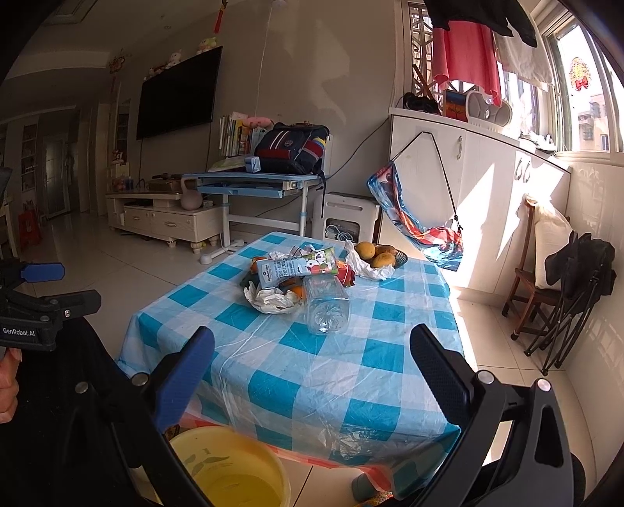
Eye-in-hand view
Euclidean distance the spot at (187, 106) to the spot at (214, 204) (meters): 0.968
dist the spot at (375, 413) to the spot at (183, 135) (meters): 2.317
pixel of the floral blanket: not in this picture
